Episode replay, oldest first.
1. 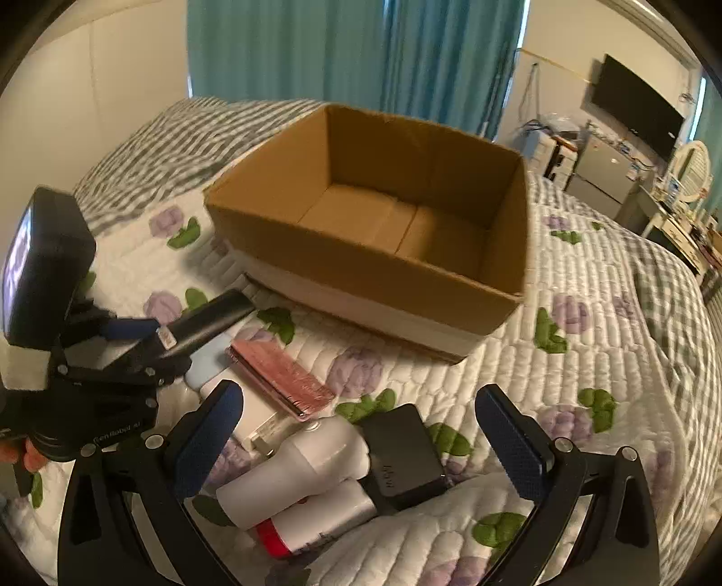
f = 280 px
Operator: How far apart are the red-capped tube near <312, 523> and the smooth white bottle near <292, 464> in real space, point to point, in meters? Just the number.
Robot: 0.043
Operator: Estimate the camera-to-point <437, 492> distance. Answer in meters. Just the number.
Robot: 0.136
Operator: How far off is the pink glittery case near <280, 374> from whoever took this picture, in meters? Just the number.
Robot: 0.170
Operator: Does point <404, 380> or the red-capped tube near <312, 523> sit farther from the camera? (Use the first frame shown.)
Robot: point <404, 380>
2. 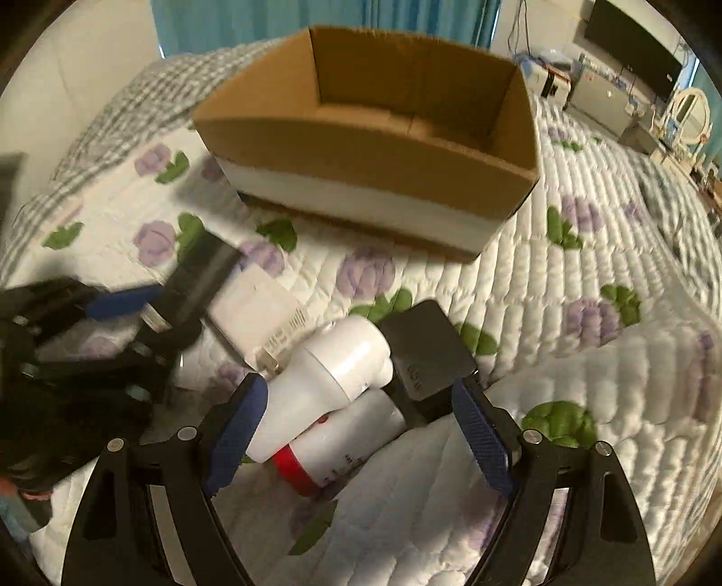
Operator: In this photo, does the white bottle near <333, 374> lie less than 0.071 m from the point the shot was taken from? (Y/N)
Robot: N
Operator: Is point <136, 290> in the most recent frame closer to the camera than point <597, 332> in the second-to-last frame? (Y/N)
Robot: Y
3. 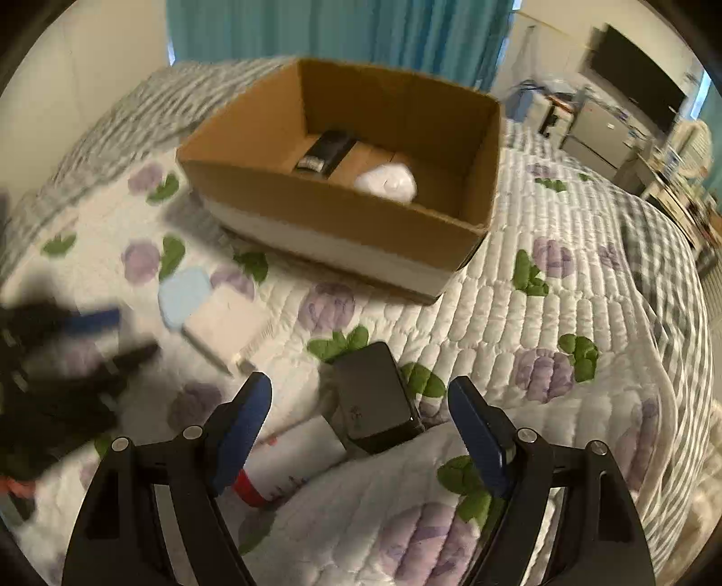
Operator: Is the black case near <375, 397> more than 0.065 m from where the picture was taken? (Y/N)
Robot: Y
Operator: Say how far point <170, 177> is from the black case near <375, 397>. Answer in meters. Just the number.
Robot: 0.315
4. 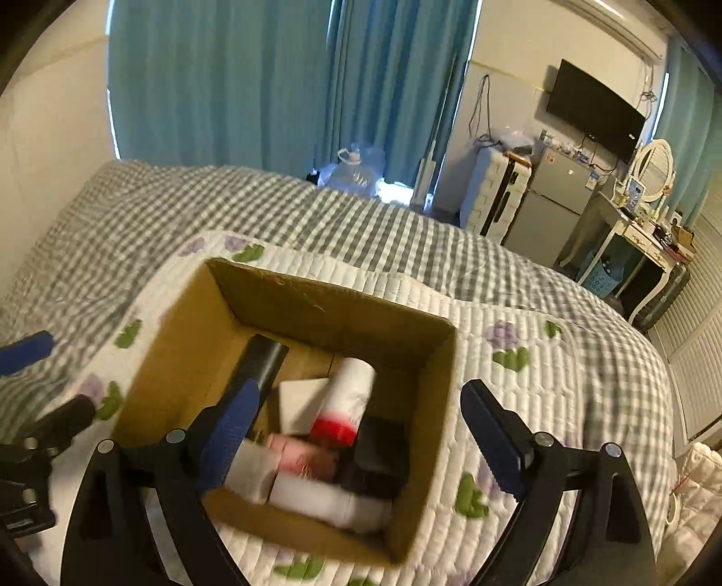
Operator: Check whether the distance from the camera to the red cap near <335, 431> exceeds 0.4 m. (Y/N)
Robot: N
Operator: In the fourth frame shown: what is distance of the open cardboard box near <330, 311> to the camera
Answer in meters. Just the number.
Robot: 0.235
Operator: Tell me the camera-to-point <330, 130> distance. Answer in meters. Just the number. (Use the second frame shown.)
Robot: 0.123
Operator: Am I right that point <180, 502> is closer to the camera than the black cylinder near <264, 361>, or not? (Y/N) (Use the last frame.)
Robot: Y
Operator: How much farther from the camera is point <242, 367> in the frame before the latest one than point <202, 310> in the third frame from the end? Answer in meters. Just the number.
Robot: 0.027
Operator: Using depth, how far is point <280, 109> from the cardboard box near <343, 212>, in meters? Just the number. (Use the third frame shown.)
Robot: 0.192
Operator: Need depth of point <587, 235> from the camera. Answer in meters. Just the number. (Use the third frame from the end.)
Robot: 0.173
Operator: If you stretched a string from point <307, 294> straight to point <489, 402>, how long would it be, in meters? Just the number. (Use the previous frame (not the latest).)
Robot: 0.159
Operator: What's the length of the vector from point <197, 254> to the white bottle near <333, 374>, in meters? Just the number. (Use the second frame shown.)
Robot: 0.109
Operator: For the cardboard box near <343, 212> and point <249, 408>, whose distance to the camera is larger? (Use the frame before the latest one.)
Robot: cardboard box near <343, 212>
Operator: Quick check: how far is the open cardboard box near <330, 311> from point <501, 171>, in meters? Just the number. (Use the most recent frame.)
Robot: 1.498
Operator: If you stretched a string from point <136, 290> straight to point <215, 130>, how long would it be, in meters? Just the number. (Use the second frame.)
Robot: 0.113
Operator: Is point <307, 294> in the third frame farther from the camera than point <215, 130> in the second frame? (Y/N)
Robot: Y
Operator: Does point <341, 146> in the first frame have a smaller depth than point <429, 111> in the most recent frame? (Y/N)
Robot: Y
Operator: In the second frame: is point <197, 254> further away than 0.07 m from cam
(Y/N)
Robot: Y
